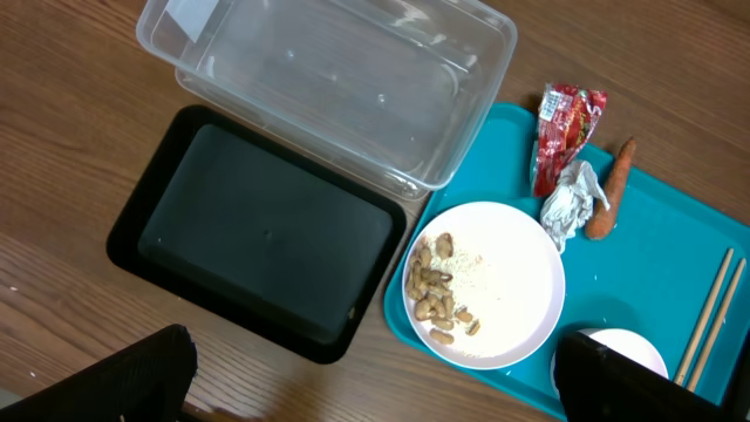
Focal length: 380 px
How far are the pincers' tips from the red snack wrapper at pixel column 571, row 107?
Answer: 42.5 cm
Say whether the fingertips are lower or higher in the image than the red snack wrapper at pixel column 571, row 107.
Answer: lower
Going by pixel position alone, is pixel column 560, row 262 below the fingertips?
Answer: no
